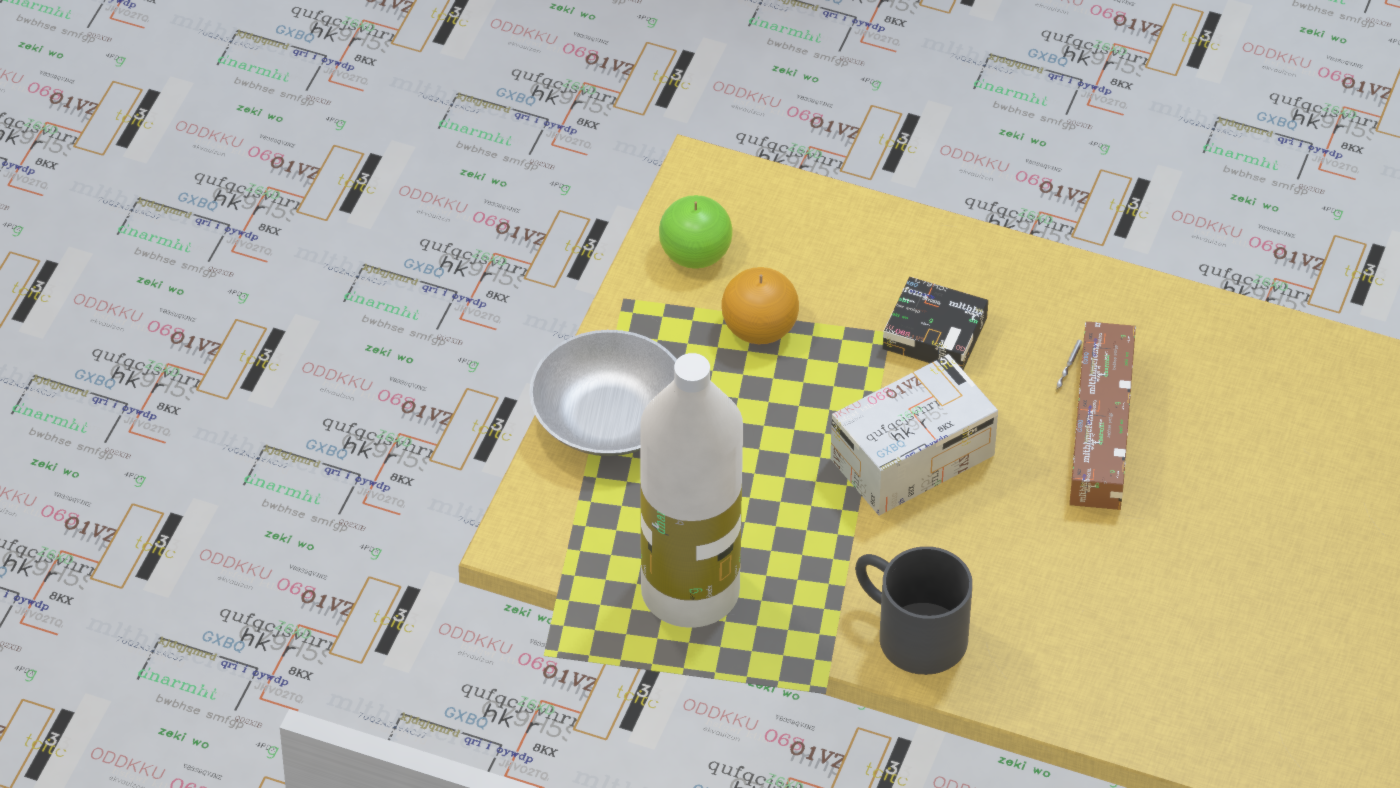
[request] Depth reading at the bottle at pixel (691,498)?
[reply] That's 4.43 meters.
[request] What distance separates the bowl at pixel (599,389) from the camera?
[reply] Looks like 4.74 meters.
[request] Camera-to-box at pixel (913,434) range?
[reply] The box at pixel (913,434) sits about 4.63 meters away.
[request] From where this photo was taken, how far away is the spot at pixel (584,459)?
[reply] I'd estimate 4.70 meters.
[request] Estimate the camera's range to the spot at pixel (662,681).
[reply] The spot at pixel (662,681) sits about 5.58 meters away.
